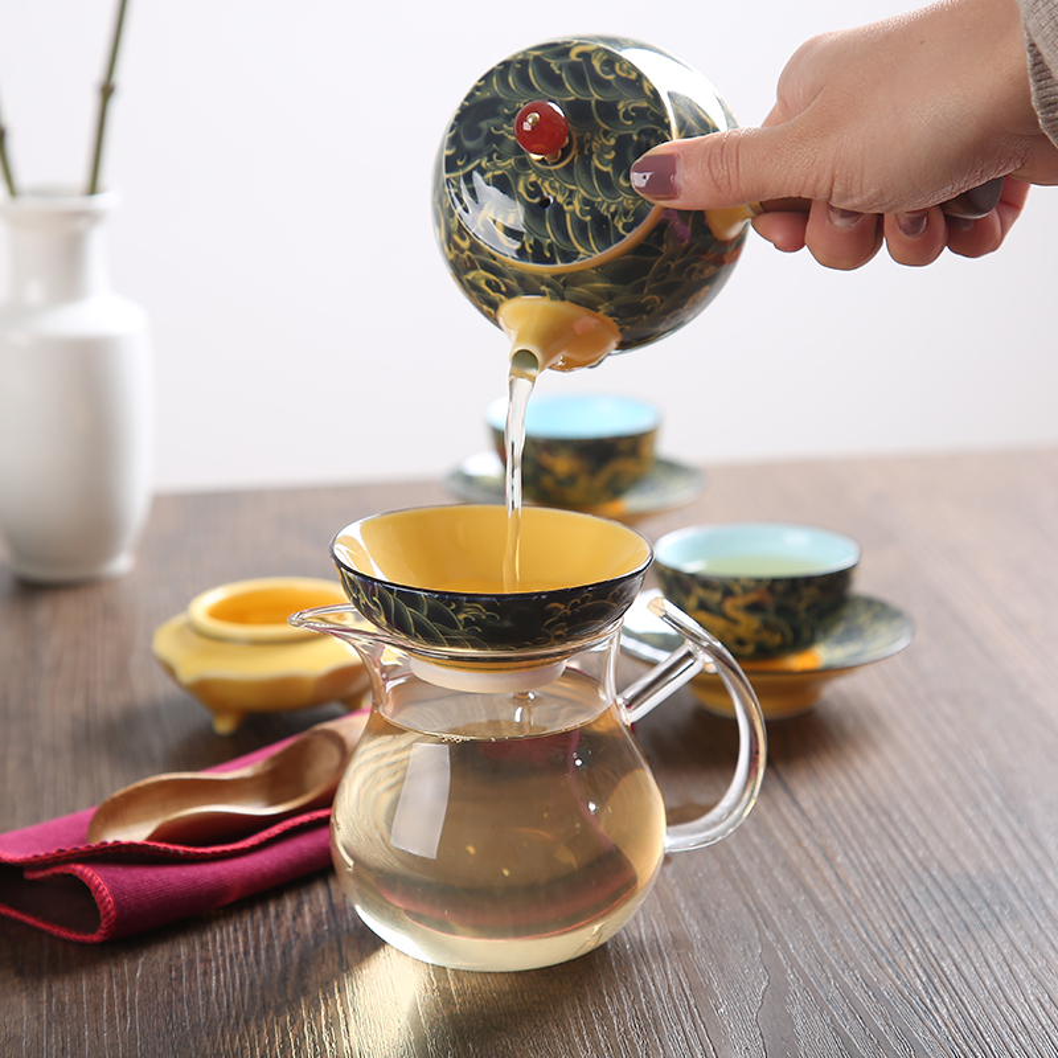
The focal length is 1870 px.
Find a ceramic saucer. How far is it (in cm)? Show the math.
Pixel: (790, 671)
Edge pixels: (626, 652), (909, 642)
Size in the image = √((909 - 626)² + (652 - 642)²) = 283 px
Actual size ≈ 9.3 cm
Distance from the camera = focal length × actual size / size in the image = 1870 × 9.3 / 283 = 61.5 cm
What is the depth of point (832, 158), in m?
0.52
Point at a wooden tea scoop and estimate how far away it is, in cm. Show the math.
Pixel: (232, 794)
Edge pixels: (89, 839), (351, 754)
Size in the image = √((351 - 89)² + (839 - 754)²) = 275 px
Actual size ≈ 7.9 cm
Distance from the camera = focal length × actual size / size in the image = 1870 × 7.9 / 275 = 53.7 cm
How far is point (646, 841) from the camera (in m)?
0.47
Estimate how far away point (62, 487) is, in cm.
73.8
